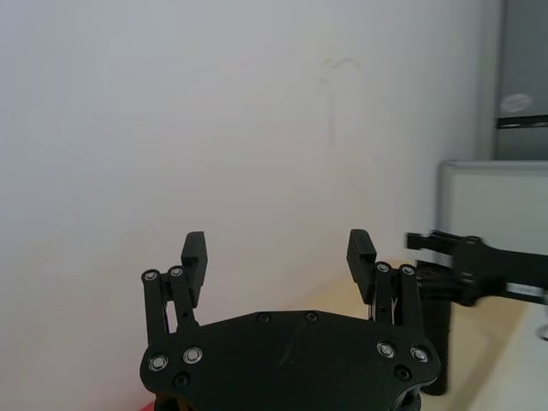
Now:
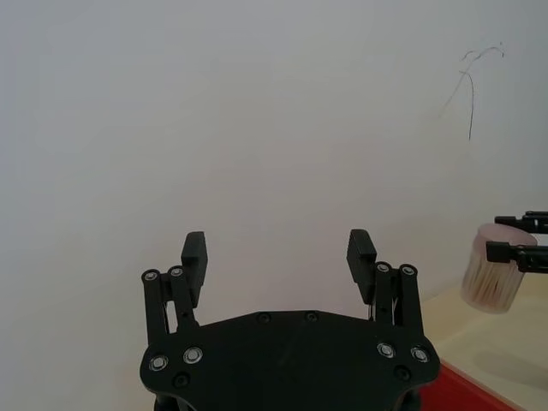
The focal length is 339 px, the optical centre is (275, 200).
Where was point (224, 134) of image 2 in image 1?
out of view
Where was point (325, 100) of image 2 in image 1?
[117, 88]
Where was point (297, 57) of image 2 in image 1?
[69, 25]
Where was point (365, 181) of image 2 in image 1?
[175, 190]
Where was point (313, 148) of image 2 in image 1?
[101, 147]
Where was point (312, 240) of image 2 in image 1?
[104, 261]
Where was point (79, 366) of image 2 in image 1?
out of view
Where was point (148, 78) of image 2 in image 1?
out of view
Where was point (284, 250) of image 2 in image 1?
[61, 277]
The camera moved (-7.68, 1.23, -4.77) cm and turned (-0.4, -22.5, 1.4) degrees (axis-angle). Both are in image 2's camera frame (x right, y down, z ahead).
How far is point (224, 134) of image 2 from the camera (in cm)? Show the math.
Same point in image 1: out of view, so can't triangulate
Estimated depth: about 35.0 cm
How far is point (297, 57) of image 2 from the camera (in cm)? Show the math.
Same point in image 1: (69, 25)
Lens distortion: small
With the camera's turn undone = (69, 25) rotated by (0.4, 22.5, -1.4) degrees = (219, 49)
Shift in x = 219 - 297 = -78 px
Pixels from centre = 219 - 275 = -56 px
Depth = (focal length * move right - pixels from centre * move ahead) / shift = (339 * (-7.68) - (-56) * (-4.77)) / (-78) = (-2603.52 - 267.12) / (-78) = -2870.64 / (-78) = 36.8 cm
